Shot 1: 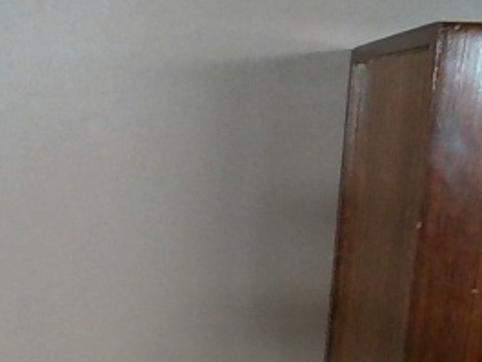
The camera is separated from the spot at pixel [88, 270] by sixty-two centimetres.
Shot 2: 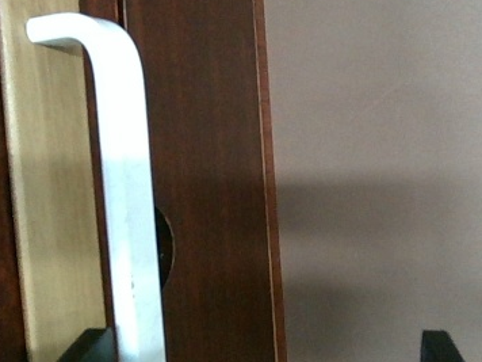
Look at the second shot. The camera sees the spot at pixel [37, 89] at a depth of sixteen centimetres.
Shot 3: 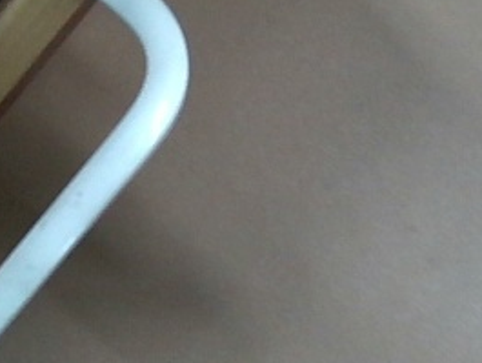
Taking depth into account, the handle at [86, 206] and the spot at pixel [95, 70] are seventeen centimetres apart.
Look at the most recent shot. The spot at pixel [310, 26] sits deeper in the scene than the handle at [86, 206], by sixteen centimetres.
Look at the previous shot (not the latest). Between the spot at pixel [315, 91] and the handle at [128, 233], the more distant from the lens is the spot at pixel [315, 91].
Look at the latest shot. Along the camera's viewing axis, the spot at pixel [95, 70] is twenty-seven centimetres out.
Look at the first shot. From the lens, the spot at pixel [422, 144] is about forty-two centimetres away.
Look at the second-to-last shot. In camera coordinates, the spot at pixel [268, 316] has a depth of twenty-nine centimetres.
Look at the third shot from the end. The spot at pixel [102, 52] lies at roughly sixty-one centimetres from the camera.
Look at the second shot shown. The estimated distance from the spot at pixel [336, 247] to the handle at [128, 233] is seventeen centimetres.
